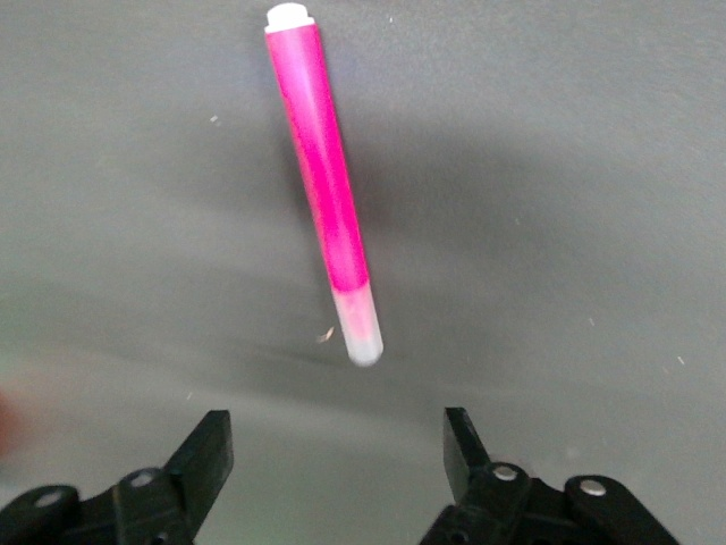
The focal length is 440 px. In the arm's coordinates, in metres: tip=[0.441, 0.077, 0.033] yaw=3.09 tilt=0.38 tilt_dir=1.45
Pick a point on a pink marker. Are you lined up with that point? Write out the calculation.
Pink marker: at (327, 189)
Spot straight below the gripper: (346, 366)
Error right in the image ≈ -0.002 m
Error up in the image ≈ 0.088 m
Image right, in the arm's axes = (cos(yaw), sin(yaw)) = (cos(3.09), sin(3.09)) = (-0.999, 0.052)
Image up, in the arm's axes = (-sin(yaw), cos(yaw)) = (-0.052, -0.999)
Move = error right · image right + error up · image up = -0.002 · (-0.999, 0.052) + 0.088 · (-0.052, -0.999) = (-0.003, -0.088) m
New position = tip + move = (0.441, 0.077) + (-0.003, -0.088) = (0.438, -0.011) m
Distance to move = √((-0.003)² + (-0.088)²) = 0.088 m
Lined up (within 0.02 m)? 0.088 ≥ 0.02, so no
